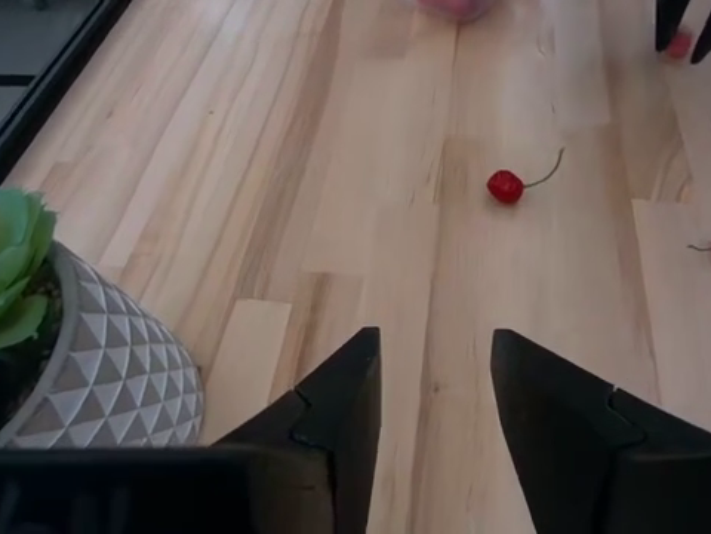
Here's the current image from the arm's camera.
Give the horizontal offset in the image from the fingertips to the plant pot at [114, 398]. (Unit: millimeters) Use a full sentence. I need to move sideways to line up with the plant pot at [114, 398], and the move is 134 millimeters left.
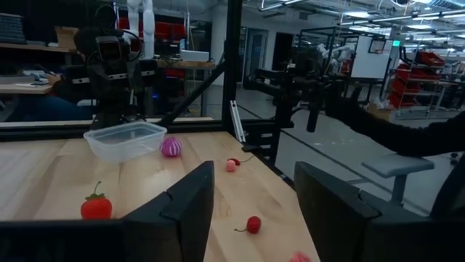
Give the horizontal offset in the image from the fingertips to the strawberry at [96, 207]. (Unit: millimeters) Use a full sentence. I need to move sideways to line up with the strawberry at [96, 207], and the move is 213 millimeters left.
